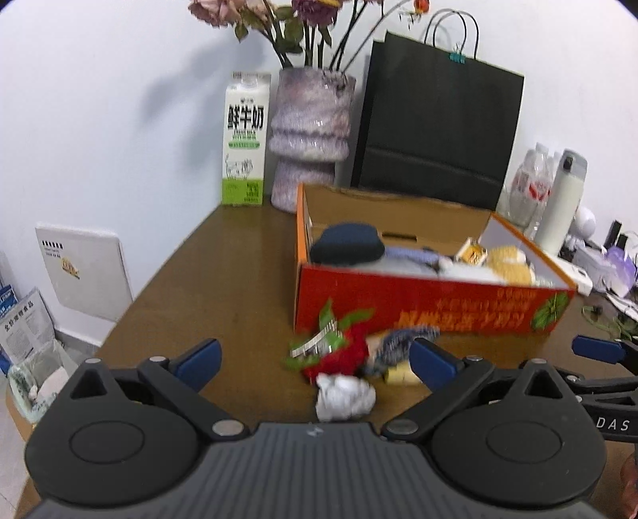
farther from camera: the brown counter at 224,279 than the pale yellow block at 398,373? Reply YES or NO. YES
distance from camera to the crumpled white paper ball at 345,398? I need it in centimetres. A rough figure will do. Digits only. 18
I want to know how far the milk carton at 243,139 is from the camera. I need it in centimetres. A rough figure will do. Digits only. 45
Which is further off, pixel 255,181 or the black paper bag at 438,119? pixel 255,181
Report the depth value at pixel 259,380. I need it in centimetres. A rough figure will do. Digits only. 21
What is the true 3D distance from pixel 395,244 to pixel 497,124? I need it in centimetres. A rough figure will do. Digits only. 28
